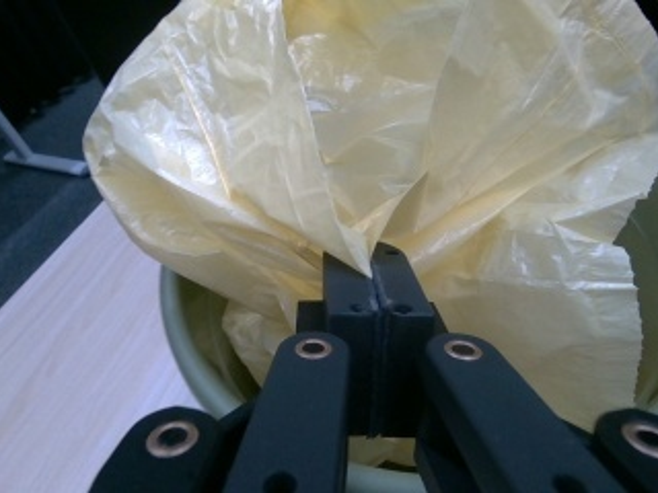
1. Q: distance between the spot at pixel <478, 288> and the yellow plastic bag seen at <379, 155>?
5.0 cm
2. Q: distance between the spot at pixel <593, 446> and the spot at pixel <424, 138>?
9.9 cm
3. Q: distance between the spot at pixel <114, 348> and the spot at pixel <221, 276>?
32.8 cm
4. Q: distance between the spot at pixel <151, 290> and the spot at pixel <568, 144>?
40.2 cm
